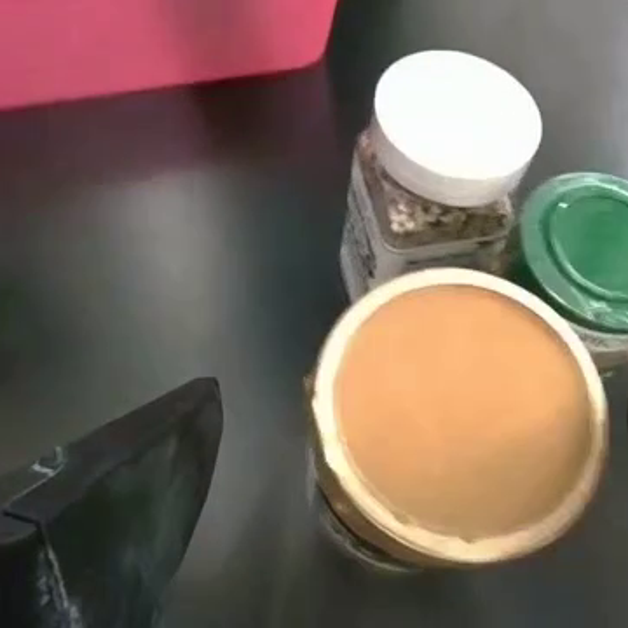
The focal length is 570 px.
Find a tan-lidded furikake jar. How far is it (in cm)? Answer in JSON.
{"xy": [457, 419], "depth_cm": 11.0}
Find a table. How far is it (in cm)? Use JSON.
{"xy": [147, 314], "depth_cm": 22.7}
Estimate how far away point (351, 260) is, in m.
0.216
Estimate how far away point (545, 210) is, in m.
0.138
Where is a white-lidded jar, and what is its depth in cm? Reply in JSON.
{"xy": [442, 166], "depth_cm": 14.1}
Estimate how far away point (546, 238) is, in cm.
13.4
